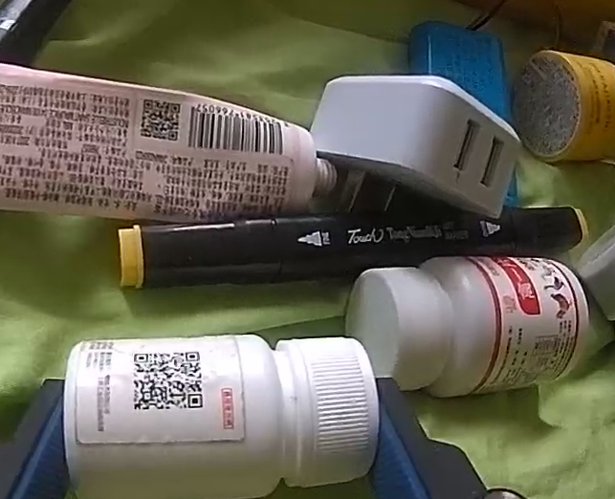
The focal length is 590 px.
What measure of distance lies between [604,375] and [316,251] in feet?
0.354

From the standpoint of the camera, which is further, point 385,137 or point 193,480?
point 385,137

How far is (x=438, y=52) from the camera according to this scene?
18.3 cm

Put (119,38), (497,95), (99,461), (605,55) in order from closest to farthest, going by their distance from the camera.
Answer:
(99,461) → (119,38) → (497,95) → (605,55)

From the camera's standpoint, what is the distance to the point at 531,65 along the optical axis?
0.195 metres

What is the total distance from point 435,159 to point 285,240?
3.9 centimetres

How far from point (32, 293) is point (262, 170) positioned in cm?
6.0

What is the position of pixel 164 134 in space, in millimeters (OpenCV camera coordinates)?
(-33, -27, 133)

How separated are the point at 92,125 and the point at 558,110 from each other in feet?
0.490

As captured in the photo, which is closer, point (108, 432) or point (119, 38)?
point (108, 432)

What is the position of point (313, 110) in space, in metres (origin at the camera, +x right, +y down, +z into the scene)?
(0.002, -0.039, 0.163)

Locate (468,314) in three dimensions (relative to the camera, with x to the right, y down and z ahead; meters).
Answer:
(0.037, 0.014, 0.130)

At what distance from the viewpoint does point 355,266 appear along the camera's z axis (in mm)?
142

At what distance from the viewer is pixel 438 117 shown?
0.126 m

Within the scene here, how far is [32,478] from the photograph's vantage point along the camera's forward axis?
3.11 inches

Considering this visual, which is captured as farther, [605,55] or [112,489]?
[605,55]

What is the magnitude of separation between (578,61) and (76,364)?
18.0 cm

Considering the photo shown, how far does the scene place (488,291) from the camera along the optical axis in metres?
0.134

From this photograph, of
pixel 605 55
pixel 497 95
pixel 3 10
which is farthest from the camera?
pixel 605 55

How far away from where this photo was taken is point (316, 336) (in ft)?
0.458

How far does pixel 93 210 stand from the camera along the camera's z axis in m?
0.124

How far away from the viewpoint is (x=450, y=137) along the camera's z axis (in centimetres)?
12.8

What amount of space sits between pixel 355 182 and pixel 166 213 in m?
0.047
